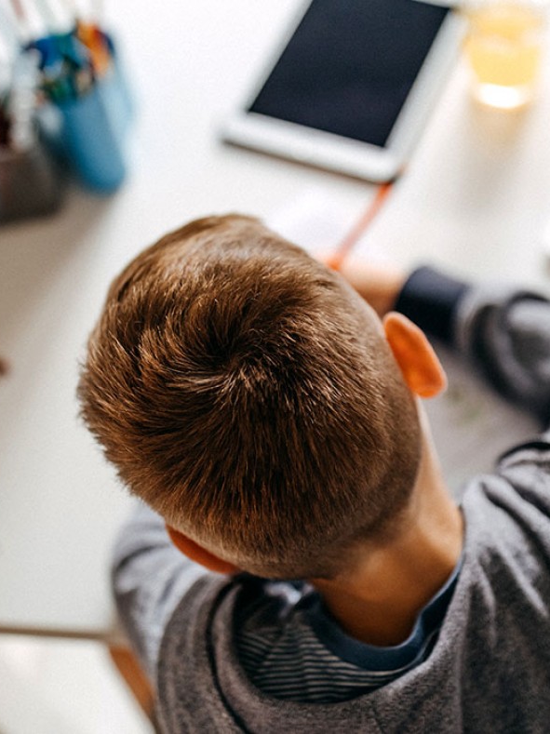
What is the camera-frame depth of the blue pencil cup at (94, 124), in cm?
94.8
